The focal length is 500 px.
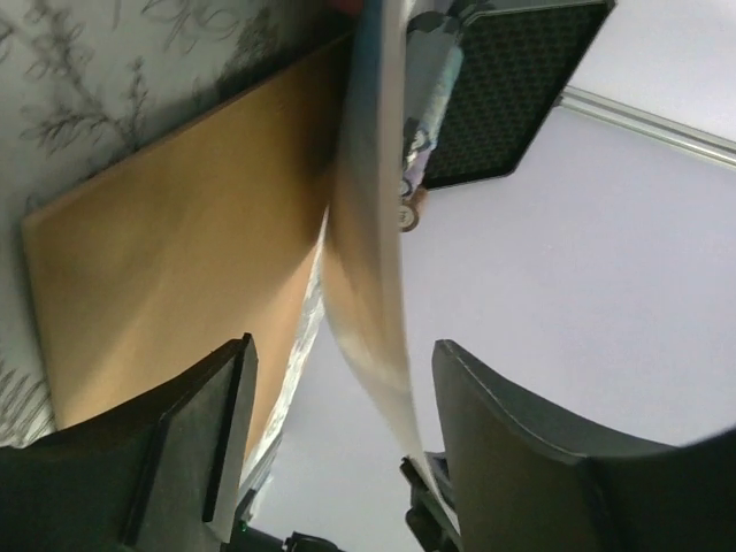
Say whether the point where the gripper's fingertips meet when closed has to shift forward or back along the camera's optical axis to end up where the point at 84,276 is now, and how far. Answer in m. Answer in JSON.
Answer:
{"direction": "back", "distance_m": 0.040}

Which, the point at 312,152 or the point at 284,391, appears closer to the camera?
the point at 312,152

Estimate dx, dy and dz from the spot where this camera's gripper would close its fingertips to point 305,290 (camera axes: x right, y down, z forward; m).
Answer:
(-0.050, -0.007, 0.307)

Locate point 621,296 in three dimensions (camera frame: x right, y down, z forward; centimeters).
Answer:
(43.8, 3.5, 86.7)

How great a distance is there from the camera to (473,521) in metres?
0.10

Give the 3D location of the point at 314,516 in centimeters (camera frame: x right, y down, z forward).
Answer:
(-9.7, 43.7, 88.5)

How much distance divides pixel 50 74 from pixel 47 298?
44mm

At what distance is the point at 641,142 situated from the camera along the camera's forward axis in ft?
2.85

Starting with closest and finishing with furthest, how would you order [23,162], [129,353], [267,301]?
[23,162]
[129,353]
[267,301]

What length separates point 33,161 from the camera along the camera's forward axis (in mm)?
88

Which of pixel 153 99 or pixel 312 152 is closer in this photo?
pixel 153 99

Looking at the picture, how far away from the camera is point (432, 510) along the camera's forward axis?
0.748 ft

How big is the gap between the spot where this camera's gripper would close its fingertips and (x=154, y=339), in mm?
65

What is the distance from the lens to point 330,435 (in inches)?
34.82

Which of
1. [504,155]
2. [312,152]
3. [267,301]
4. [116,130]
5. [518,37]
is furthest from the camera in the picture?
[504,155]

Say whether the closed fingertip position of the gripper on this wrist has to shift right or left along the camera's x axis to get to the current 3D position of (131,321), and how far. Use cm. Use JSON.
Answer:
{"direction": "left", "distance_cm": 6.1}

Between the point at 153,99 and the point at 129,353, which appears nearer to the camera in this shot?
the point at 153,99

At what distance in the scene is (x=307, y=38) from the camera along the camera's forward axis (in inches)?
8.46

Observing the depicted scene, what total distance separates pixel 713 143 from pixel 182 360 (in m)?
0.97

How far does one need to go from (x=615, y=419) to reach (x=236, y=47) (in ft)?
2.99

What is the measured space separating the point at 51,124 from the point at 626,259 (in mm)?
928

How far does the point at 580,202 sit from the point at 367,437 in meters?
0.56

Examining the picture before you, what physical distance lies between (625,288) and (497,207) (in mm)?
260

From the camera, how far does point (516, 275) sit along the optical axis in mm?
871

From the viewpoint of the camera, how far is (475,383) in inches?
4.03

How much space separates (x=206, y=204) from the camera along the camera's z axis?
16.1 centimetres

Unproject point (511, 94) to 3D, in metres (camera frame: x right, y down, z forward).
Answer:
(0.199, -0.252, 0.695)
